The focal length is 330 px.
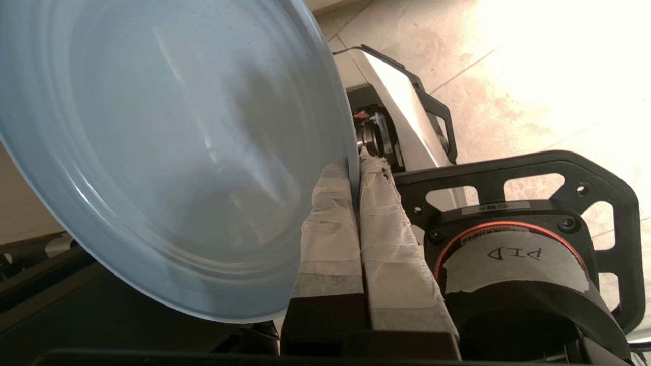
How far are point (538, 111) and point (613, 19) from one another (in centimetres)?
26.6

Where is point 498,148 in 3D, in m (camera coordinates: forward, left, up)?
(1.032, -0.536, 0.111)

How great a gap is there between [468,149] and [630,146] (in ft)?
1.396

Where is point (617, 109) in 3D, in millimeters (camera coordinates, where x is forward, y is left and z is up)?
(910, -807, 209)

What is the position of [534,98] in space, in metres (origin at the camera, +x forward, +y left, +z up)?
(0.957, -0.606, 0.251)

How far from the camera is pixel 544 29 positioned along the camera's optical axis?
0.887 m

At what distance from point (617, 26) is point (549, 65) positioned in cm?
16.2

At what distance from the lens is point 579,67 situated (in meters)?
0.898

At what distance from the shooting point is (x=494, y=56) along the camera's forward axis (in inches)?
37.25

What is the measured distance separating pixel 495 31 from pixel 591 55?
254 mm

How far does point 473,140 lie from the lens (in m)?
1.046

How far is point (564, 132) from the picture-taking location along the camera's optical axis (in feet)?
3.178

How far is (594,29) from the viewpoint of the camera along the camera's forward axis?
2.806ft

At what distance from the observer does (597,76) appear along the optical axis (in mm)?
893

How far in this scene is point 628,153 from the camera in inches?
36.74

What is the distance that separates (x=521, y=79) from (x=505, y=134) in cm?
16.3

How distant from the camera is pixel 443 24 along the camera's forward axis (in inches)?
37.60

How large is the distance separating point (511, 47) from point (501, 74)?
0.245 feet
